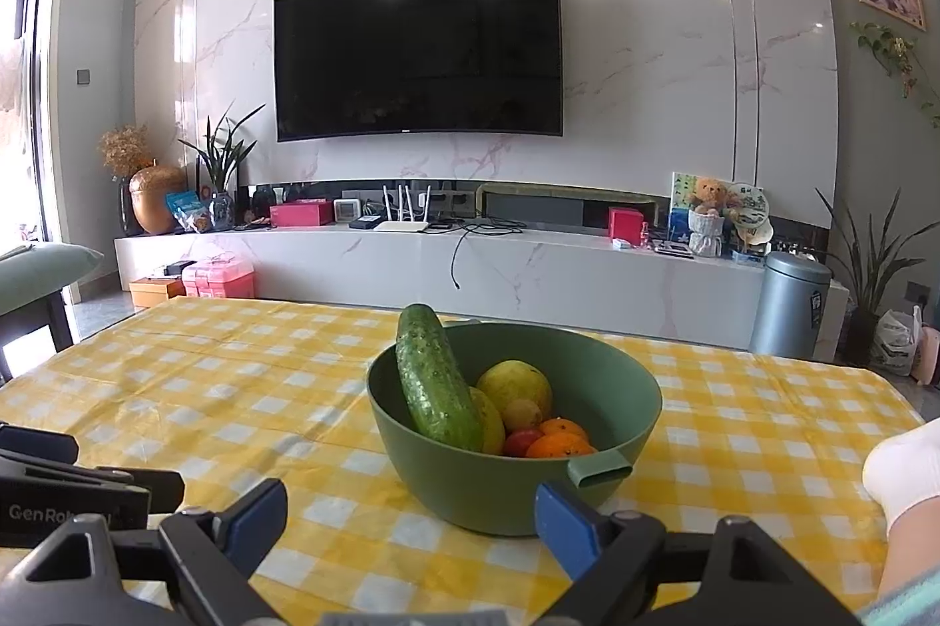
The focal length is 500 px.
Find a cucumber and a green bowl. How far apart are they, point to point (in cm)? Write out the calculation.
Cucumber: at (444, 412), depth ≈ 26.7 cm
Green bowl: at (603, 390), depth ≈ 37.0 cm
Offset across the image ≈ 13.2 cm
Depth offset = 37.0 - 26.7 = 10.3 cm
Distance = sqrt(offset across the image^2 + depth offset^2) = sqrt(13.2^2 + 10.3^2) = 16.7 cm
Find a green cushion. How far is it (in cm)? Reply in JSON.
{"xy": [66, 261], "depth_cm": 79.6}
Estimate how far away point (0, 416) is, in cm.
42.8
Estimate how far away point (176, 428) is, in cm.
41.7
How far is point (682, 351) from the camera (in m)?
0.558
